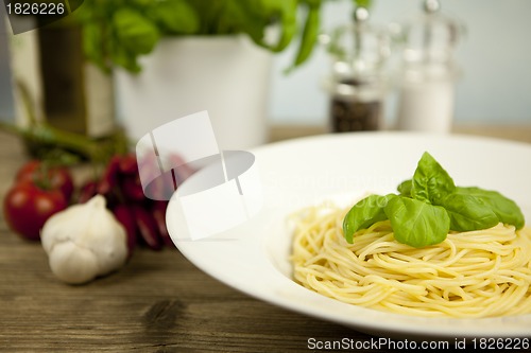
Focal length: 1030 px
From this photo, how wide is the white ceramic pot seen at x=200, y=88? approximately 124 mm
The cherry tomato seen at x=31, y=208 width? approximately 41 mm
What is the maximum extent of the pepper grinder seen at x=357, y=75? approximately 104 mm
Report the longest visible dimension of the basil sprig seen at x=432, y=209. approximately 96 mm
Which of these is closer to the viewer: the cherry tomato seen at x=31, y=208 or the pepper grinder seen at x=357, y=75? the cherry tomato
